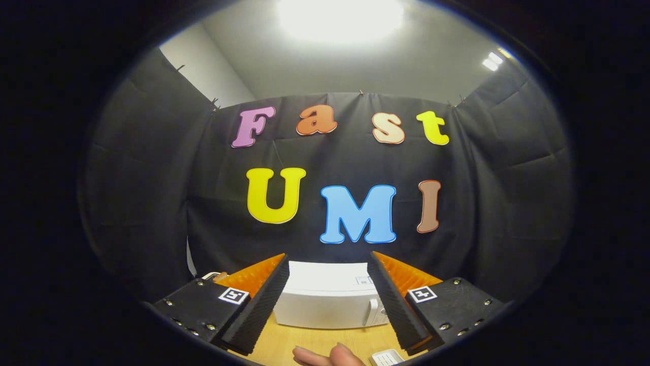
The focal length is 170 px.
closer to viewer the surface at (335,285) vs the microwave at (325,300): The microwave at (325,300)
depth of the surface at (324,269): 609 mm
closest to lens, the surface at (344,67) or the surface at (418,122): The surface at (418,122)
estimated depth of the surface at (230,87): 1381 mm
